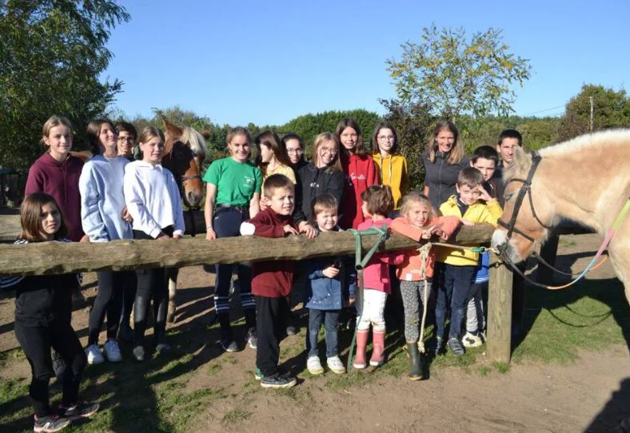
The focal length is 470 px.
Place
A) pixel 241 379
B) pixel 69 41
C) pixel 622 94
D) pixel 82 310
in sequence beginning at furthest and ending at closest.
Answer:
pixel 622 94, pixel 69 41, pixel 82 310, pixel 241 379

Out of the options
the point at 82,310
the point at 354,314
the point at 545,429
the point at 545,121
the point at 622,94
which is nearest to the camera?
the point at 545,429

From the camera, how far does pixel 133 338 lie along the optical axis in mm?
4734

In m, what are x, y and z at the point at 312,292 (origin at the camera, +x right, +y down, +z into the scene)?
(-0.02, 0.68, 4.14)

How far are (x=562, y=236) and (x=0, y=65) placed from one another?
547 inches

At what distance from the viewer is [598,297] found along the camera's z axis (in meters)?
6.56

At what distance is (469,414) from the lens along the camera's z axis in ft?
11.7

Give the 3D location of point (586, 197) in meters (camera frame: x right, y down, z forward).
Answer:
(2.00, -0.14, 3.44)

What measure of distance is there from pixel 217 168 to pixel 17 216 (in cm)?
291

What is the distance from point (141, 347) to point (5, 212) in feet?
24.8

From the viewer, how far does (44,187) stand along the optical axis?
3936 millimetres

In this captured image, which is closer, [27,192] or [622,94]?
[27,192]

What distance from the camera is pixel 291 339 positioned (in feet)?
16.8

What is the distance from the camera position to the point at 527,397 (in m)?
3.84

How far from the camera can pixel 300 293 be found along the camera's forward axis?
7242 millimetres

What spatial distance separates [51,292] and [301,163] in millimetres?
2621

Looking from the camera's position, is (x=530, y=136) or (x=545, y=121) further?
(x=545, y=121)

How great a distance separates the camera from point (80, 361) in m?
3.40

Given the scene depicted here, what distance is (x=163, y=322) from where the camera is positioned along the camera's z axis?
4691 millimetres

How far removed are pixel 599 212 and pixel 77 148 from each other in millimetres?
17275

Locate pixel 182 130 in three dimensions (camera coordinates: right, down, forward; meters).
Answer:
(-1.70, -1.10, 5.98)

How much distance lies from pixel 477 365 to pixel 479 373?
0.51 ft

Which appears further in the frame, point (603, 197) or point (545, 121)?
point (545, 121)
